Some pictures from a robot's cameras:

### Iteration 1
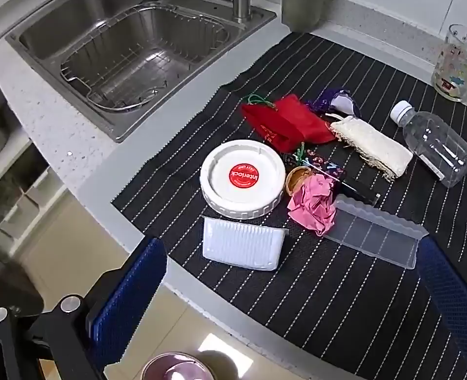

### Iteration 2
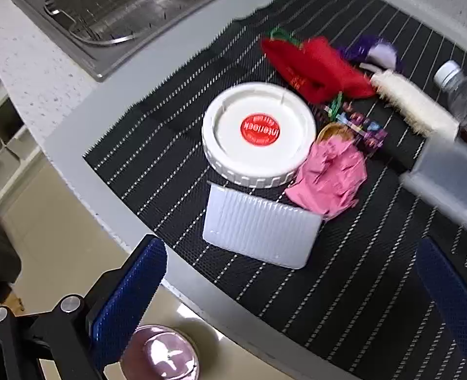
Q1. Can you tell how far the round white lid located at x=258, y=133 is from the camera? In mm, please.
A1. 247

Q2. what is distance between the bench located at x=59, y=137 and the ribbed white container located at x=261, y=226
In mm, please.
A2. 224

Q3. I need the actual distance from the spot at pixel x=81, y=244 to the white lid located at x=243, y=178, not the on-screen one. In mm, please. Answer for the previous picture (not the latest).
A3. 1166

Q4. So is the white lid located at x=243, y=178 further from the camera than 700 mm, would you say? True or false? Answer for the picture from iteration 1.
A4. false

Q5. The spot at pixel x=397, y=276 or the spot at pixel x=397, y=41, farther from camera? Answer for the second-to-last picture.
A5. spot at pixel x=397, y=41

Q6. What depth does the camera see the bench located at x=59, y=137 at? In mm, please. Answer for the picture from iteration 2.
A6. 267

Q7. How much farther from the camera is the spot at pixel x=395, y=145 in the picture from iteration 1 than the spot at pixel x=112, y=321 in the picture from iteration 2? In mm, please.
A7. 248

